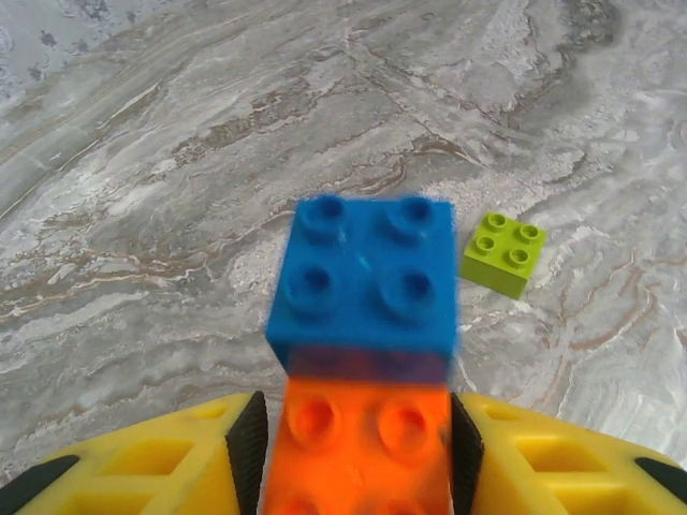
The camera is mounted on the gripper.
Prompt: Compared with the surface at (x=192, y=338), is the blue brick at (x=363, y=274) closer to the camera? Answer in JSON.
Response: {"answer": true}

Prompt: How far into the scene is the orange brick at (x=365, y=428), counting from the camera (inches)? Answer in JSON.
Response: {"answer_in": 3}

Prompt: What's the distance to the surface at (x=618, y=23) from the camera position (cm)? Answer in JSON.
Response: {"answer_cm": 35}

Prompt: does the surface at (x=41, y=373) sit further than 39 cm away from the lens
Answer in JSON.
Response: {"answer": false}

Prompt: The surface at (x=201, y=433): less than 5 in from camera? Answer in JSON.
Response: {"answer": true}

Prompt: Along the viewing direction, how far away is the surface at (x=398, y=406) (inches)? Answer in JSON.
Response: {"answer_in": 3}

